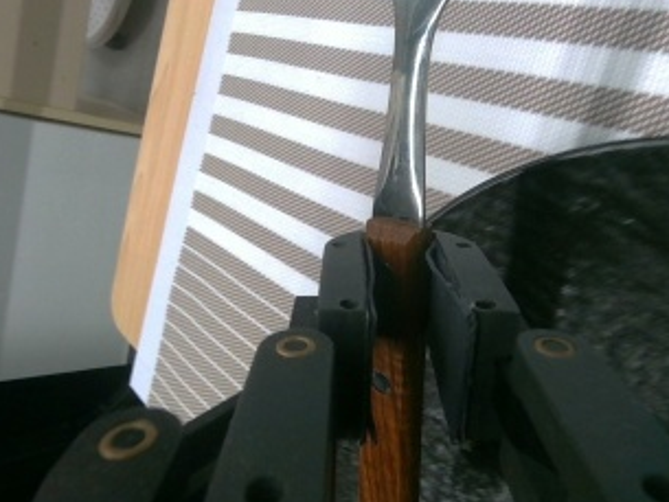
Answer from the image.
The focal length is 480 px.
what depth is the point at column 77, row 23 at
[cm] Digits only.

110.6

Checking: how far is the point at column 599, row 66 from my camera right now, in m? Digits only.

0.140

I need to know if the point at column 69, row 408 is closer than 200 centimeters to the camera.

Yes.

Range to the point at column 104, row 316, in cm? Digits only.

133.5

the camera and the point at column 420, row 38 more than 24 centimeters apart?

No.

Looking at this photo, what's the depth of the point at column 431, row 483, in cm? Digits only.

15.8

